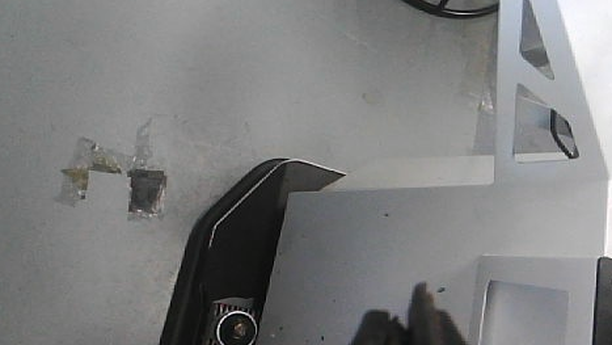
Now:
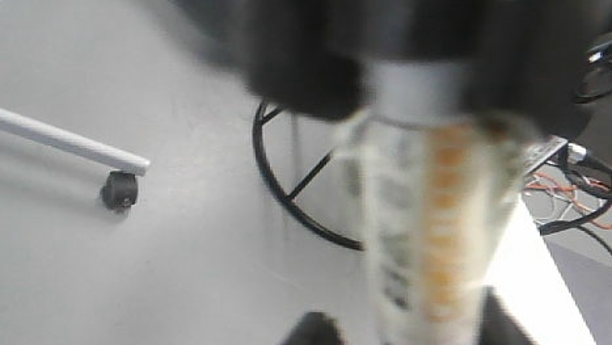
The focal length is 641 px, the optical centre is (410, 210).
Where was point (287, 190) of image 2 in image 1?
out of view
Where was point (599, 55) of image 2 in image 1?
out of view
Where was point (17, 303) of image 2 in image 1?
[94, 39]
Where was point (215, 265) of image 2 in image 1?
[286, 17]
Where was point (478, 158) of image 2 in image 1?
moved
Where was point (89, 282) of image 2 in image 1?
[162, 24]
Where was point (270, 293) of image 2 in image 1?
[342, 52]
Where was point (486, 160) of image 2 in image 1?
moved
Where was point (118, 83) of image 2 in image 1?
out of view
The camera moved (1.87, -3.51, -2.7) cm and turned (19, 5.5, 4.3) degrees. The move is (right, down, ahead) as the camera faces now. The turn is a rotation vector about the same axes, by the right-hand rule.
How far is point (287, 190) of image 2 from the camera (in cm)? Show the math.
Match in image 1: out of view, so can't triangulate
Estimated depth ~ 132.8 cm
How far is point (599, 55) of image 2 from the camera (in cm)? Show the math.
Match in image 1: out of view, so can't triangulate
Estimated depth ~ 39.6 cm
